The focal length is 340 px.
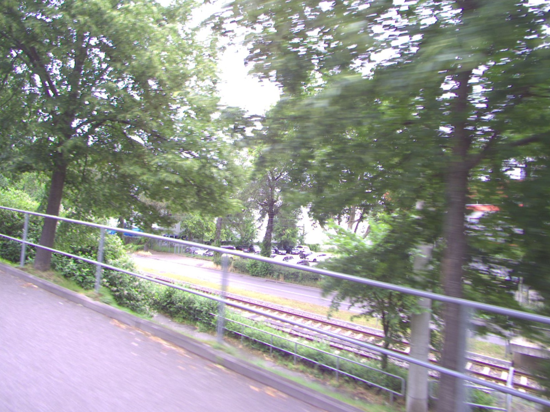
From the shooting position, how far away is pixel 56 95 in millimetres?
7066

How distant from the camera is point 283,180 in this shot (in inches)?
163

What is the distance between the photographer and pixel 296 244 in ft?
233

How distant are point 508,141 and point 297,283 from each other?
31455 millimetres

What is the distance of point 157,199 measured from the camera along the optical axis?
7684mm

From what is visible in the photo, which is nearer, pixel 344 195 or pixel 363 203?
pixel 363 203

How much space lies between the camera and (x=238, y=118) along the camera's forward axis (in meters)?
3.69

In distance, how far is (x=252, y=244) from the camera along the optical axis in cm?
6740

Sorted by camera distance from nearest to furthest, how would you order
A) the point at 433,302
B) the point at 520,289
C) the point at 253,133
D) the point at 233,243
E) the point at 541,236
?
the point at 541,236 → the point at 520,289 → the point at 253,133 → the point at 433,302 → the point at 233,243

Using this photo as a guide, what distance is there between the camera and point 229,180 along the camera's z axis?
6334mm

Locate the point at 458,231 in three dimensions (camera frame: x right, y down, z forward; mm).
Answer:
(1628, 221, 3039)

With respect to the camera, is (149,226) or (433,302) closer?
(149,226)

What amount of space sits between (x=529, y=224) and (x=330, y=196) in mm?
2170

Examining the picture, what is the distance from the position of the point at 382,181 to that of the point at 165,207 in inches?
211

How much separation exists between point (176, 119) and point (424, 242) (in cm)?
580

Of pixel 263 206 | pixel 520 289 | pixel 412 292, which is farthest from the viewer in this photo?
pixel 263 206

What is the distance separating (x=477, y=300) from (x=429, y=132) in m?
2.99

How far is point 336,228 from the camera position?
9378 millimetres

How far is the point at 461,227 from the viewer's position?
118 inches

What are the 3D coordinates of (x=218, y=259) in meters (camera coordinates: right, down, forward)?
(-6.76, 6.18, 40.29)

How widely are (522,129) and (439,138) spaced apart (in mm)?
566

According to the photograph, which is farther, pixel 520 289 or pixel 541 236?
pixel 520 289

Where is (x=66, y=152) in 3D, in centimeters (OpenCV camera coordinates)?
(-362, -89, 585)
